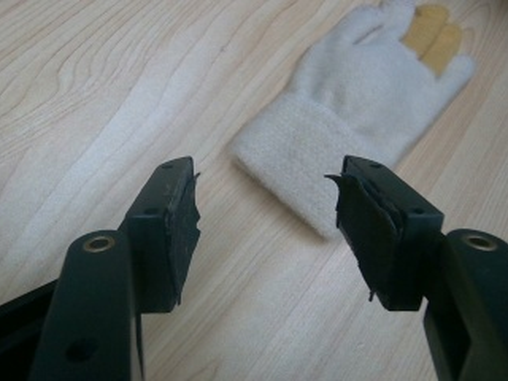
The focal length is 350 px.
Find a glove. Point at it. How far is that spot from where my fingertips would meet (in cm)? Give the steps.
Where the fingertips would meet: pixel (259, 175), depth: about 10.8 cm
Glove: pixel (364, 97), depth: about 19.2 cm
Forward = object depth - fingertip depth = 19.2 - 10.8 = 8.4 cm
Right of the fingertips: about 6.2 cm
Down from the fingertips: about -4.7 cm
Distance = sqrt(forward^2 + right^2 + down^2) = sqrt(8.4^2 + 6.2^2 + (-4.7)^2) = 11.4 cm
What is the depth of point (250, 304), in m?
0.17
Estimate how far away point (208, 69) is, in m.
0.20
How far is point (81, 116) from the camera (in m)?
0.18
